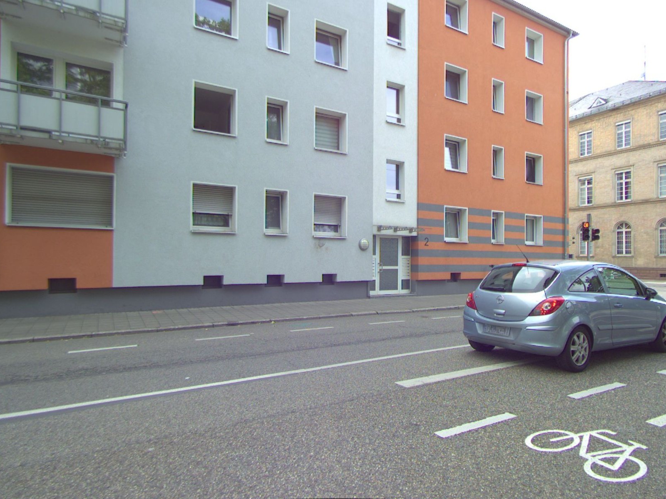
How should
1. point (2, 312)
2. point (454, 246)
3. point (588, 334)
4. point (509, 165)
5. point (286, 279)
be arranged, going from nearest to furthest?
point (588, 334) → point (2, 312) → point (286, 279) → point (454, 246) → point (509, 165)

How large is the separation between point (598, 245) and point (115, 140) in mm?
37201

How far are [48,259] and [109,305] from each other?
1702 millimetres

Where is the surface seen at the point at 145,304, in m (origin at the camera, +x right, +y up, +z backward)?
(-4.99, -1.41, -10.99)

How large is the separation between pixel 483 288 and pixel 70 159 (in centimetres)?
986

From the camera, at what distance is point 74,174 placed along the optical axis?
1036 centimetres

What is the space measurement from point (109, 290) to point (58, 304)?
1096mm

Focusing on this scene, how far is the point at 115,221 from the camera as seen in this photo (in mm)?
10518

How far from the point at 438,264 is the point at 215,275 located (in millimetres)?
8554

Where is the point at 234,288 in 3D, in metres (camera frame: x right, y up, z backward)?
(-2.91, -1.12, -12.16)

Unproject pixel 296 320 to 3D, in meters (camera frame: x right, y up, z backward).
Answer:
(-0.88, -1.65, -9.93)

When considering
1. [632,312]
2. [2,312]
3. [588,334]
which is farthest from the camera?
[2,312]

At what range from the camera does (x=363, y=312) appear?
11126mm

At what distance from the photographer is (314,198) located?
13.7 meters

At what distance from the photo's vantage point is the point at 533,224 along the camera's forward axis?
1939 centimetres

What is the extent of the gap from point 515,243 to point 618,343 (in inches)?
482

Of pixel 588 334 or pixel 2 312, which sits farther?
pixel 2 312

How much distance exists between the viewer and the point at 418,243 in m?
15.5

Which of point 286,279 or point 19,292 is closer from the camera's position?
point 19,292

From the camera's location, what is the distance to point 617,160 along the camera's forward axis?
109ft

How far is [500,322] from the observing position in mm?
5537

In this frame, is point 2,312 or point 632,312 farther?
point 2,312

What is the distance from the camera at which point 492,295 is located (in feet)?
18.8
